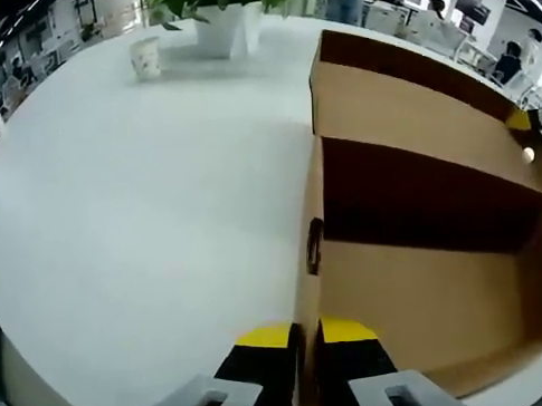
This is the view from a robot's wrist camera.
Operator: need distance the open brown cardboard shoe box at pixel <439, 292> to point <235, 44>
(in millimeters) Roughly is fine.
Robot: They're about 529 mm apart.
Operator: How far from the camera would you say the open brown cardboard shoe box at pixel <439, 292> is (millimeters)? Roughly is fine.
Robot: The depth is 156 mm.
Operator: Estimate the extra distance from the camera to point <235, 44> compared with the paper cup at pixel <145, 58>. (in millimeters) Roughly is fine.
Robot: Point <235, 44> is farther by 53 mm.
Operator: From the camera, how far is point <254, 147> (millimeters)? Roughly is fine.
Robot: Around 267 mm.
Operator: how much behind the white table at pixel <142, 214> is point <193, 126>
(in millimeters) Roughly is fine.
Robot: Just about 77 mm.
Operator: I want to know how far point <209, 190> is from the camera. (in millimeters) Roughly is fine.
Robot: About 232 mm from the camera.
Operator: Does point <317, 117> or point <160, 114> sit farther from the camera?
Robot: Point <160, 114> lies farther out.
